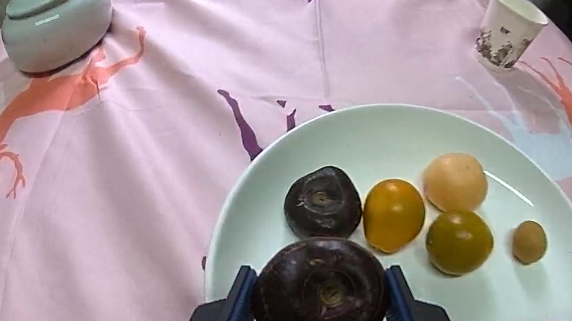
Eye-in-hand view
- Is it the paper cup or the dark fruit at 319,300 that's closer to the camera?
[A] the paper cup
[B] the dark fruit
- [B]
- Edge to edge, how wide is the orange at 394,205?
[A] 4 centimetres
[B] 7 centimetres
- [A]
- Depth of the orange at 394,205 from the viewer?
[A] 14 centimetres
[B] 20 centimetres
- [B]
